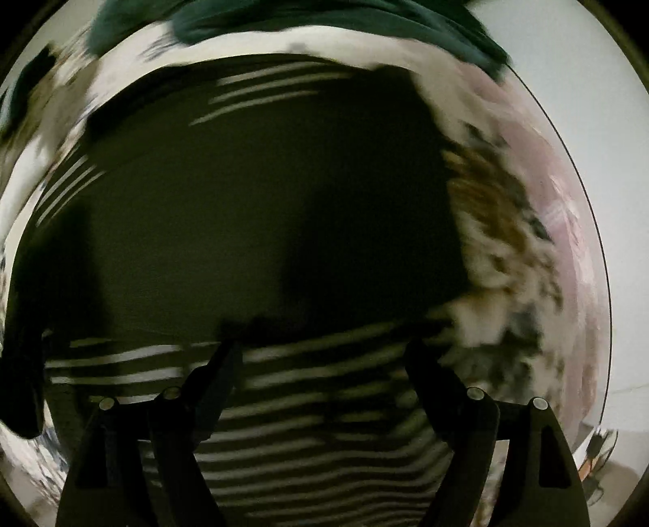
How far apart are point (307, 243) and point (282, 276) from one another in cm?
2.3

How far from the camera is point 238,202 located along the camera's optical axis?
13.8 centimetres

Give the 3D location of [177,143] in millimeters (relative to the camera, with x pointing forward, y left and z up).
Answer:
(138, 100, 92)

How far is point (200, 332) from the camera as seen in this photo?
0.423 ft

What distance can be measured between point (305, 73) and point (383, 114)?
72mm

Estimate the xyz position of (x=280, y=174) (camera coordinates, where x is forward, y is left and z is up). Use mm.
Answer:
(142, 25, 61)

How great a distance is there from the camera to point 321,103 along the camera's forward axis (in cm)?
15.1

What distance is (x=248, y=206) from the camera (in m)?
0.14

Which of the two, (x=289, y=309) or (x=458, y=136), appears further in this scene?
(x=458, y=136)

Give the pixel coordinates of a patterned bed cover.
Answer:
[499,243]

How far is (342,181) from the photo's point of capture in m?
0.15

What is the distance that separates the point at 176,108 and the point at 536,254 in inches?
13.67

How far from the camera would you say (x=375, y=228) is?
14.5cm

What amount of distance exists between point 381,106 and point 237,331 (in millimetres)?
184

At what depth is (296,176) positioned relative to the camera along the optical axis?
0.14 m

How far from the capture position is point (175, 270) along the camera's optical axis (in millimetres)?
131
